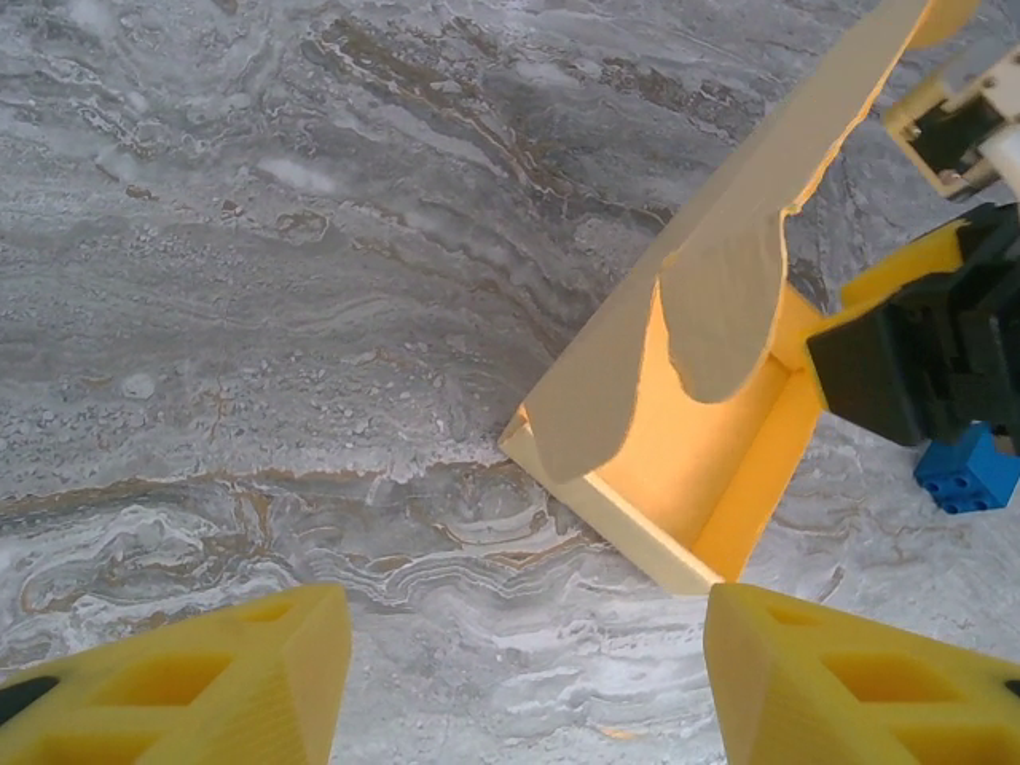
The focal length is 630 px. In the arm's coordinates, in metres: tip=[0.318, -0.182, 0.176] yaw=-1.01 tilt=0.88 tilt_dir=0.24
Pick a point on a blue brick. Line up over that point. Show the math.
Blue brick: pixel (965, 474)
Going straight down, the gripper lands at: (379, 623)
Gap right in the picture ≈ 0.297 m
Gap up in the picture ≈ 0.073 m
Picture right, in the arm's axes = (cos(yaw), sin(yaw)) = (cos(-1.01), sin(-1.01)) = (0.532, -0.847)
Picture up, in the arm's axes = (-sin(yaw), cos(yaw)) = (0.847, 0.532)
Move = gap right · picture right + gap up · picture up = 0.297 · (0.532, -0.847) + 0.073 · (0.847, 0.532) = (0.220, -0.213) m
New position = tip + move = (0.318, -0.182) + (0.220, -0.213) = (0.538, -0.395) m
Distance to move = √(0.220² + (-0.213)²) = 0.306 m
Lined up already (within 0.02 m)? 0.306 ≥ 0.02, so no
